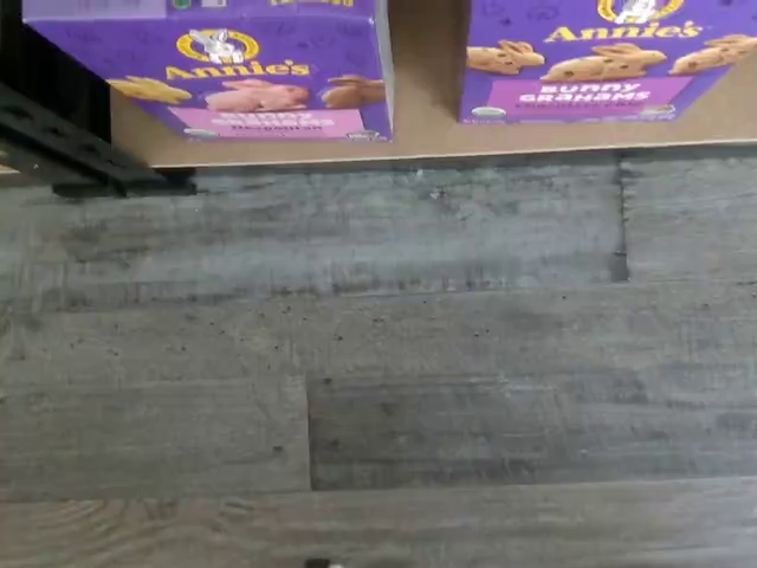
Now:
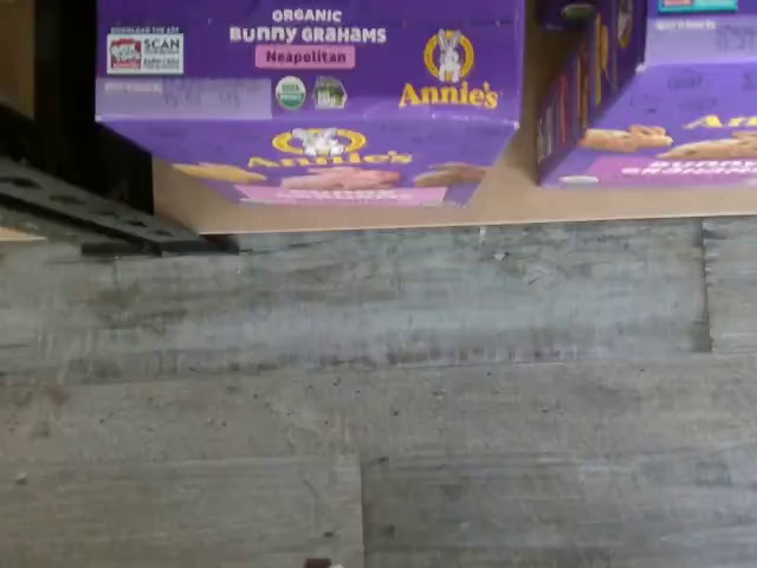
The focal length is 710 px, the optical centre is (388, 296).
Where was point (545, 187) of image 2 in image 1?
[464, 123]
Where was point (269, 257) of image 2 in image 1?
[224, 197]
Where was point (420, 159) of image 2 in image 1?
[316, 70]
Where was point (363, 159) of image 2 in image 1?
[266, 70]
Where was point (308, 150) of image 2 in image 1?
[212, 58]
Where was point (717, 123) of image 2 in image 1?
[571, 36]
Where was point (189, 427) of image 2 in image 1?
[152, 352]
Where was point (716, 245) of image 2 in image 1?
[633, 183]
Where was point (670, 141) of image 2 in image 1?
[542, 59]
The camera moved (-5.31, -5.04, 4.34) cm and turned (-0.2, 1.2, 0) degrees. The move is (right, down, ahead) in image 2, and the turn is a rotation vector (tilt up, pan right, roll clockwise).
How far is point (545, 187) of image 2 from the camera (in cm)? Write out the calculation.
Match in image 1: (464, 123)
Lens distortion: small
Corrected for the turn = (464, 123) rotated by (0.2, -1.2, 0) degrees = (449, 121)
Shift in x = 449 - 545 = -96 px
Pixels from centre = 449 - 388 = 61 px
Depth = (focal length · move right - pixels from centre · move ahead) / shift = (710 · (-5.31) - 61 · 4.34) / (-96) = (-3770.1 - 264.74) / (-96) = -4034.84 / (-96) = 42.0 cm
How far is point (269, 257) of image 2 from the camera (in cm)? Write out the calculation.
Match in image 1: (224, 197)
Lens distortion: small
Corrected for the turn = (224, 197) rotated by (0.2, -1.2, 0) degrees = (208, 194)
Shift in y = 194 - 257 = -63 px
Pixels from centre = 194 - 296 = -102 px
Depth = (focal length · move down - pixels from centre · move ahead) / shift = (710 · (-5.04) - (-102) · 4.34) / (-63) = (-3578.4 - (-442.68)) / (-63) = -3135.72 / (-63) = 49.8 cm
